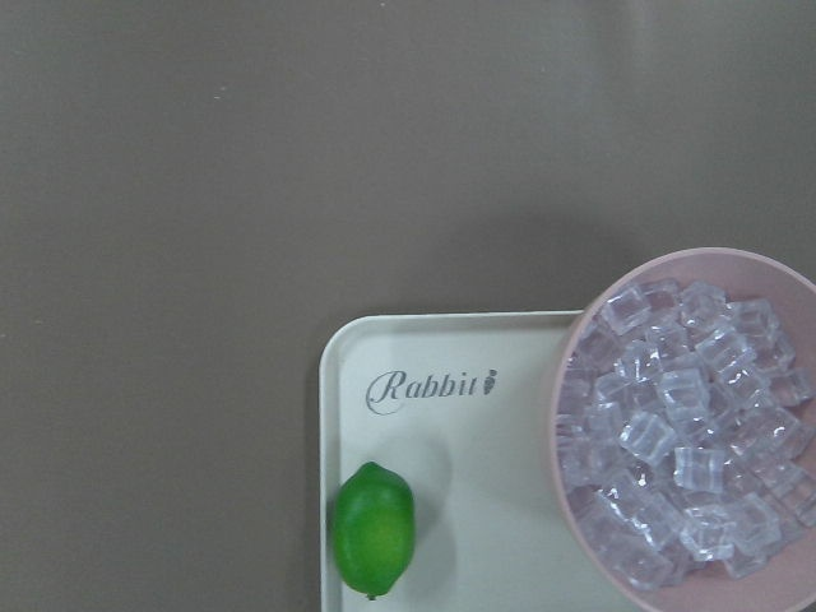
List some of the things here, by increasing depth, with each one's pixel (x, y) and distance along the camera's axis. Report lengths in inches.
1. clear plastic ice cube: [645, 569]; 12.9 in
2. pink bowl: [787, 583]; 12.9 in
3. green lime: [372, 519]; 13.0 in
4. clear plastic ice cube: [706, 531]; 13.2 in
5. clear plastic ice cube: [738, 565]; 13.2 in
6. clear plastic ice cube: [657, 520]; 13.2 in
7. clear plastic ice cube: [756, 528]; 13.3 in
8. clear plastic ice cube: [603, 421]; 13.5 in
9. clear plastic ice cube: [695, 468]; 13.7 in
10. clear plastic ice cube: [647, 436]; 13.8 in
11. clear plastic ice cube: [629, 309]; 13.8 in
12. clear plastic ice cube: [684, 393]; 13.9 in
13. clear plastic ice cube: [597, 347]; 14.2 in
14. clear plastic ice cube: [724, 348]; 14.2 in
15. clear plastic ice cube: [639, 361]; 14.2 in
16. clear plastic ice cube: [792, 388]; 14.3 in
17. clear plastic ice cube: [671, 339]; 14.4 in
18. clear plastic ice cube: [778, 357]; 14.4 in
19. clear plastic ice cube: [662, 296]; 14.4 in
20. clear plastic ice cube: [703, 305]; 14.4 in

